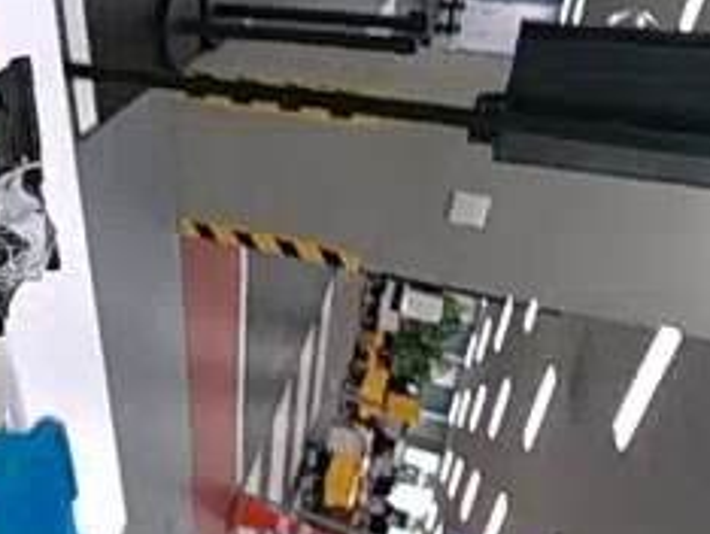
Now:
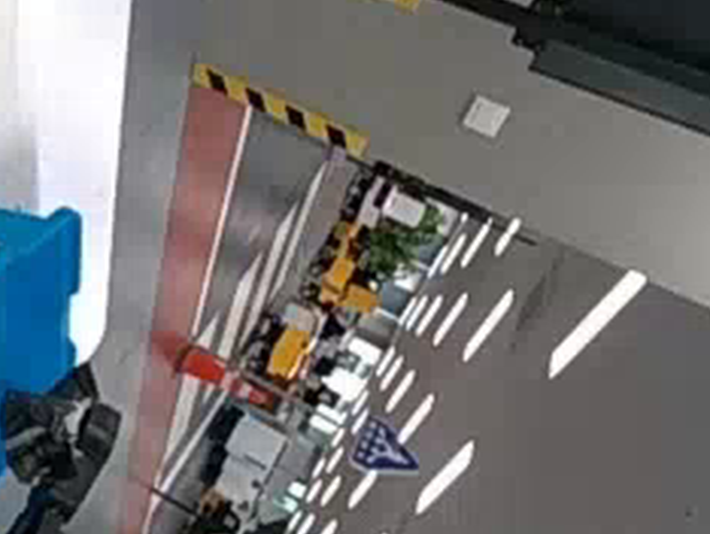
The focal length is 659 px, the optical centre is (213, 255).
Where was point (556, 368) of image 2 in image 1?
[623, 441]
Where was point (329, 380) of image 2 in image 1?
[393, 499]
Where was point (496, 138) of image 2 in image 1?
[485, 226]
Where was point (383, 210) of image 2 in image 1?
[402, 312]
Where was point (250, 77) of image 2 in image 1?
[235, 222]
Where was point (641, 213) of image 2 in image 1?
[651, 268]
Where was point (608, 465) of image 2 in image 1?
out of view
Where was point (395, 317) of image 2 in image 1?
[444, 417]
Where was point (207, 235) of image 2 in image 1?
[230, 375]
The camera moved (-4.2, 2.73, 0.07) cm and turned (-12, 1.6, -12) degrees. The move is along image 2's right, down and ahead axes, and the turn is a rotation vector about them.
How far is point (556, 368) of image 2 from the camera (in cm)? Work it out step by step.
Same point in image 1: (623, 441)
Lens distortion: small
Corrected for the turn = (623, 441) rotated by (12, -1.6, 12) degrees = (549, 371)
Parallax in x = 549 − 556 = -7 px, too small to triangulate
Depth by eye ≈ 494.8 cm
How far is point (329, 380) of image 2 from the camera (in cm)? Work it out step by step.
Same point in image 1: (393, 499)
Lens distortion: small
Corrected for the turn = (393, 499) rotated by (12, -1.6, 12) degrees = (327, 379)
Parallax in x = 327 − 329 = -2 px, too small to triangulate
Depth by eye ≈ 974.3 cm
